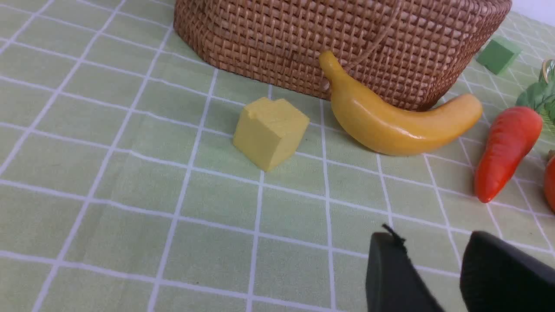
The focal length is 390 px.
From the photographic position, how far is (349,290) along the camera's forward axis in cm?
22.9

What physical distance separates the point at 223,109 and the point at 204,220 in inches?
4.11

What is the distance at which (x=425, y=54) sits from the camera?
0.30m

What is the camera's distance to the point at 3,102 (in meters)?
0.23

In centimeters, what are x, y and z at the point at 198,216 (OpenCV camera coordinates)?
(-4.7, 3.2, 22.6)

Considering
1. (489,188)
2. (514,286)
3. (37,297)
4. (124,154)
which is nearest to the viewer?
(514,286)

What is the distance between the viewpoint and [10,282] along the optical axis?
169mm

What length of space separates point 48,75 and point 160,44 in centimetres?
9.6

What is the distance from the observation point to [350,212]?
0.28 metres

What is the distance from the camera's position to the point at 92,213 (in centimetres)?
20.4

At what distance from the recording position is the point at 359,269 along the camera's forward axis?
0.797 feet

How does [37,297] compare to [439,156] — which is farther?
[439,156]

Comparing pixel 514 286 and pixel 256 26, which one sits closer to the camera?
pixel 514 286

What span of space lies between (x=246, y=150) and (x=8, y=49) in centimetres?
17.3

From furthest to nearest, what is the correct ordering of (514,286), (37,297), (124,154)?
1. (124,154)
2. (37,297)
3. (514,286)

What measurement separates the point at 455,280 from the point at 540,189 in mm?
353

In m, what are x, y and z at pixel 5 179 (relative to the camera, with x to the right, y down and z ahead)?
(-0.140, 0.010, 0.200)

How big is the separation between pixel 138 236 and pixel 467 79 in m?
0.43

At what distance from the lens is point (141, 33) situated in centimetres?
33.0

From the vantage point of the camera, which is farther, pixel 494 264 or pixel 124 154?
pixel 124 154

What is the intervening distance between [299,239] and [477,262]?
144 mm

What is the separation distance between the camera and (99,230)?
199 millimetres

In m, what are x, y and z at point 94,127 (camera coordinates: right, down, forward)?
(-0.115, -0.021, 0.244)
